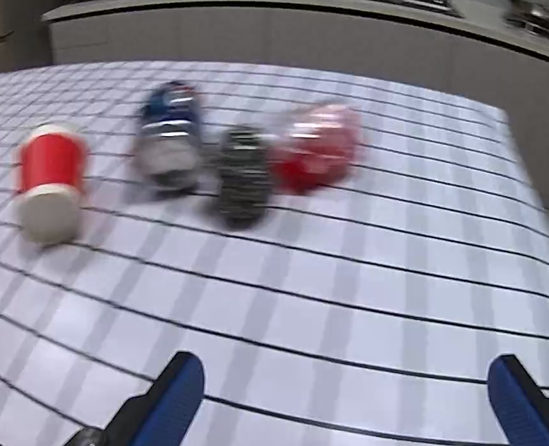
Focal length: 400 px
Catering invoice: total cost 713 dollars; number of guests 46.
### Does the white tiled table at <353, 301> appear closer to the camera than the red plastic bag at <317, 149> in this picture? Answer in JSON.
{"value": true}

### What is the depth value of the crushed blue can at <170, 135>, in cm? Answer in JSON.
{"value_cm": 27.7}

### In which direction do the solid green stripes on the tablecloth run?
The stripes are not green; they are black and grey.

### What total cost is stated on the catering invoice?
713 dollars

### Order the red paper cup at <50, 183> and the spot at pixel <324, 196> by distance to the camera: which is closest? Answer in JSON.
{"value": "red paper cup at <50, 183>"}

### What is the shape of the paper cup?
The cup has a round, tapered cylindrical shape.

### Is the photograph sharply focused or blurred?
It is blurred.

